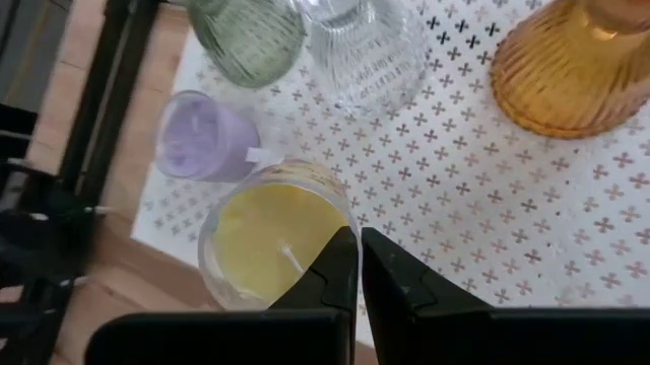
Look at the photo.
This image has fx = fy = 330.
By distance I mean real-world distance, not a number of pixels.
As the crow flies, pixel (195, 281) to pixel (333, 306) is 41 centimeters.
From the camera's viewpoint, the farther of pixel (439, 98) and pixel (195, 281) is pixel (195, 281).
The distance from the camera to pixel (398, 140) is 19 centimeters.
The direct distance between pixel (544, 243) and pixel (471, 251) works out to 3 centimeters.
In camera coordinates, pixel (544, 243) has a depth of 16 centimeters.
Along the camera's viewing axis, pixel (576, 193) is 16 centimeters out.
